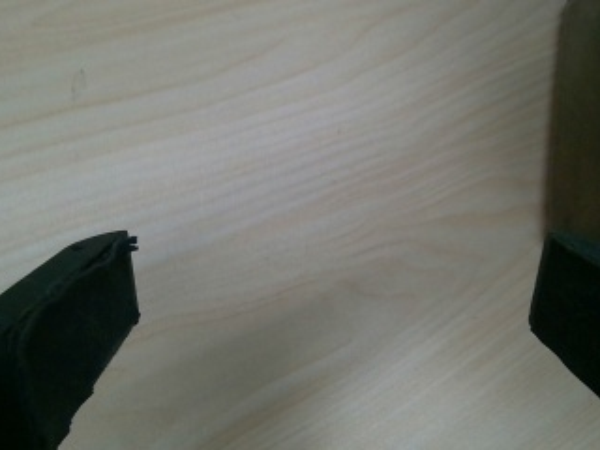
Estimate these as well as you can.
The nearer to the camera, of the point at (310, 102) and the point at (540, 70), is the point at (310, 102).
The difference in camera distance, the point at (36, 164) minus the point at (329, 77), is -0.04 m.
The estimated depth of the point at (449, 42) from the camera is 0.23 m.
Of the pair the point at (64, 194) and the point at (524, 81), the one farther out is the point at (524, 81).
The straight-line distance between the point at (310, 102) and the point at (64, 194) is 0.11 m.
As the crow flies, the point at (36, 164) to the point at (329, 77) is 0.14 m.
